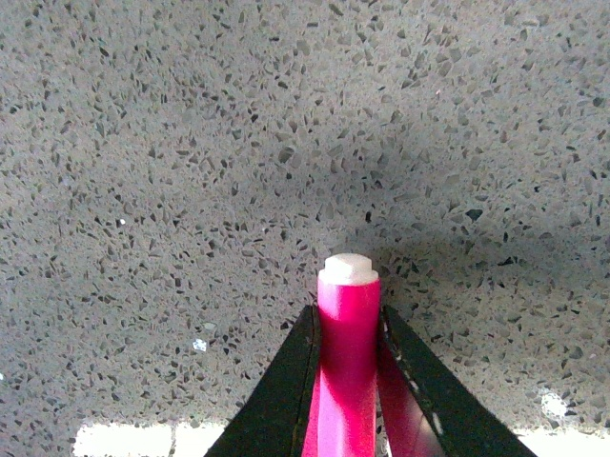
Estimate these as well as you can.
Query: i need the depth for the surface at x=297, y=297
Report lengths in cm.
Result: 10.4 cm
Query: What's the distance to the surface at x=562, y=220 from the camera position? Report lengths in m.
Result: 0.092 m
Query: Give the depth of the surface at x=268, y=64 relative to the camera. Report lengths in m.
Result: 0.099 m
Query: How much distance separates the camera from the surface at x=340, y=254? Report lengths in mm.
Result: 97 mm
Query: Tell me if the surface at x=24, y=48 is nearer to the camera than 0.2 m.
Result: yes
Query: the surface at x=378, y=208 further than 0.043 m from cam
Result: yes
